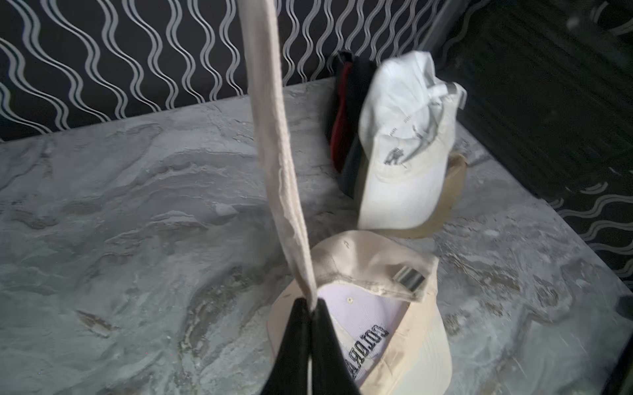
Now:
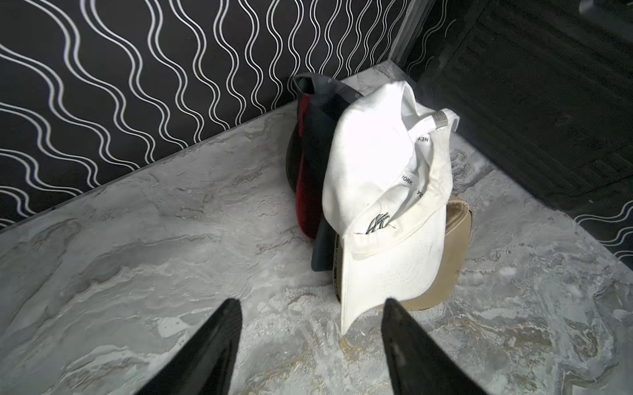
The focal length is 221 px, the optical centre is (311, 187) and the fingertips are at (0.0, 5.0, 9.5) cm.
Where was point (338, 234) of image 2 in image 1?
[365, 153]
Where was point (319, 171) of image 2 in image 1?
[354, 114]
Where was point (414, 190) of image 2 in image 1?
[424, 141]
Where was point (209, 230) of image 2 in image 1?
[257, 153]
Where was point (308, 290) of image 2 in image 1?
[330, 210]
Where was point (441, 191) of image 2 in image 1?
[445, 143]
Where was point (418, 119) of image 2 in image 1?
[435, 85]
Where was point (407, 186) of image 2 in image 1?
[419, 140]
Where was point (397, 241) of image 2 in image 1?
[406, 178]
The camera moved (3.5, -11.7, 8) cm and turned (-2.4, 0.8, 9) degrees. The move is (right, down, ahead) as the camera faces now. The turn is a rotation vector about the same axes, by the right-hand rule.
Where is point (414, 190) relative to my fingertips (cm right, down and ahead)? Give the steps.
Match in image 1: (424, 141)
Lens distortion: small
With the camera's turn undone = (424, 141) rotated by (2.4, -0.8, -9) degrees = (412, 115)
Shift in y = 115 - 190 = -75 px
Pixels from centre = 115 - 187 = -72 px
Depth = (focal length * move down - pixels from centre * move ahead) / shift = (221 * (-11.7) - (-72) * 8) / (-75) = (-2585.7 - (-576)) / (-75) = -2009.7 / (-75) = 26.8 cm
Right of the camera = (x - centre x) * depth / focal length = (414 - 311) * 26.8 / 221 = 12.5 cm
Down from the camera = (y - centre y) * depth / focal length = (190 - 187) * 26.8 / 221 = 0.4 cm
Offset = (right, down, depth) - fingertips = (12.5, 0.4, 26.8) - (0.0, 5.0, 9.5) = (12.5, -4.6, 17.3) cm
Between the fingers? no
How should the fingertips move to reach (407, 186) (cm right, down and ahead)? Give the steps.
Match in image 1: (419, 140)
Lens distortion: small
With the camera's turn undone = (419, 140) rotated by (2.4, -0.8, -9) degrees = (407, 114)
Shift in y = 114 - 186 = -72 px
Pixels from centre = 114 - 187 = -73 px
Depth = (focal length * move down - pixels from centre * move ahead) / shift = (221 * (-11.7) - (-73) * 8) / (-72) = (-2585.7 - (-584)) / (-72) = -2001.7 / (-72) = 27.8 cm
Right of the camera = (x - centre x) * depth / focal length = (407 - 311) * 27.8 / 221 = 12.1 cm
Down from the camera = (y - centre y) * depth / focal length = (186 - 187) * 27.8 / 221 = -0.1 cm
Offset = (right, down, depth) - fingertips = (12.1, -0.1, 27.8) - (0.0, 5.0, 9.5) = (12.1, -5.1, 18.3) cm
Between the fingers? no
